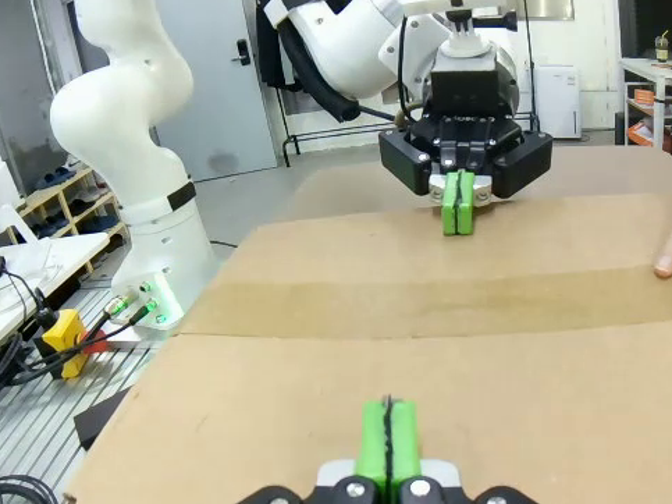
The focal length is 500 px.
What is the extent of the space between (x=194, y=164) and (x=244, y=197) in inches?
32.71

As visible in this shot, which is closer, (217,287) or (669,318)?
(669,318)

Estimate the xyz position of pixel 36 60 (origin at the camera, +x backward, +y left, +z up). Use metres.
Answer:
(-2.910, 2.134, 1.399)

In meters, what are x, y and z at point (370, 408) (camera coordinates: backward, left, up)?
(-0.137, -0.010, -0.045)

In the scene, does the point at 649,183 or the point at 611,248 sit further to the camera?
the point at 649,183

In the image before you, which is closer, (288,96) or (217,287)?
(217,287)

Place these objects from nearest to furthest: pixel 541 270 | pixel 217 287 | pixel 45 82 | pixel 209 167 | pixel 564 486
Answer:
pixel 564 486, pixel 541 270, pixel 217 287, pixel 45 82, pixel 209 167

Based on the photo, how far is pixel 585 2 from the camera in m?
3.23

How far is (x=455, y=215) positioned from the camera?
28.4 cm

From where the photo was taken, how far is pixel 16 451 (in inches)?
21.09

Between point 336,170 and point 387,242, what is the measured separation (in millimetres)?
518

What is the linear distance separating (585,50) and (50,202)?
4073mm

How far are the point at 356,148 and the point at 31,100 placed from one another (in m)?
2.62

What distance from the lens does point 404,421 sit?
12.8cm

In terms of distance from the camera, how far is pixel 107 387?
634 millimetres

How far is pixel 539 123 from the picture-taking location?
3.52m

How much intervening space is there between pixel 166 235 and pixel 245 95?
331.7 cm

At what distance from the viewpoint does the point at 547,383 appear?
16.7 cm

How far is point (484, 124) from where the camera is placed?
34.0 cm

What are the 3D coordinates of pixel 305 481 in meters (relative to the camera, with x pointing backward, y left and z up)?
(-0.140, 0.010, -0.069)

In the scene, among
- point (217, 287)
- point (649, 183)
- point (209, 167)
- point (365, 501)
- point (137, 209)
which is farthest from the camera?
point (209, 167)

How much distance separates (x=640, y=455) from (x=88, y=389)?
69.7cm

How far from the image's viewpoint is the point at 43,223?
272.7 centimetres
